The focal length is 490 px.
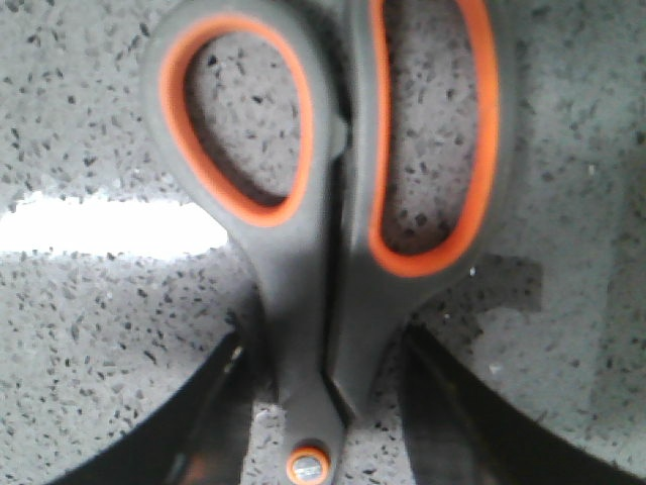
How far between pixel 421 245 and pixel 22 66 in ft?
0.325

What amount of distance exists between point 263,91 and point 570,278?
0.280 feet

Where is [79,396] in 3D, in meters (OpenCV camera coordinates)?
(-0.064, 0.043, 0.130)

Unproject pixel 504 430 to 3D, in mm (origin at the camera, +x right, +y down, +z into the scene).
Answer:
(26, 30, 74)

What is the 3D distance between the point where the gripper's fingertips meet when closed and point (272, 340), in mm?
15

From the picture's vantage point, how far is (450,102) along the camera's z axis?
0.111 metres

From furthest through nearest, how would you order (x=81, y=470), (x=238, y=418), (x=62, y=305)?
(x=62, y=305), (x=238, y=418), (x=81, y=470)

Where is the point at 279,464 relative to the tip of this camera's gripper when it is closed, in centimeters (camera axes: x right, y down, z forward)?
(-1.4, 3.1, 1.7)

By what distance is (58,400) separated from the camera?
0.426 feet

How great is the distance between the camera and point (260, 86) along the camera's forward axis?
11.0 cm

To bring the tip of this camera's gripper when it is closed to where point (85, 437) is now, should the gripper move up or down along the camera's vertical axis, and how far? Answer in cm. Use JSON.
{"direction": "down", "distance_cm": 2.3}

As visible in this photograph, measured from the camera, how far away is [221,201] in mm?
108

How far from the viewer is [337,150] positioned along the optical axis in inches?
4.18

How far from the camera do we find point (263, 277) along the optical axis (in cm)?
11.3

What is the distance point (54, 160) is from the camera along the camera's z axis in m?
0.116

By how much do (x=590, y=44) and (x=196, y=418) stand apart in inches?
4.31

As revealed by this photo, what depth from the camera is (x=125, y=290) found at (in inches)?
4.84

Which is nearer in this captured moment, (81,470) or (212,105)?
(81,470)

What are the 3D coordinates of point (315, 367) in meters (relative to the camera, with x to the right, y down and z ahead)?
(-0.003, 0.032, 0.118)

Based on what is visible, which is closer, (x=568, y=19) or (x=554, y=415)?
(x=568, y=19)

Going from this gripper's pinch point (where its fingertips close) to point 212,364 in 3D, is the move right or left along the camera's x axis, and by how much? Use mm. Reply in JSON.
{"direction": "left", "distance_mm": 23}

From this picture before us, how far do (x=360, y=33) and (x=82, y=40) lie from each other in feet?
0.202

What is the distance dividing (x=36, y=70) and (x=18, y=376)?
0.077 meters

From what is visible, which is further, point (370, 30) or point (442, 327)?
point (442, 327)

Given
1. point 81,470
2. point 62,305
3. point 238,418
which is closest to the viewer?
point 81,470

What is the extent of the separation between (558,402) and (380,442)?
0.155 ft

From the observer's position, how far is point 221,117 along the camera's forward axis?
4.44 inches
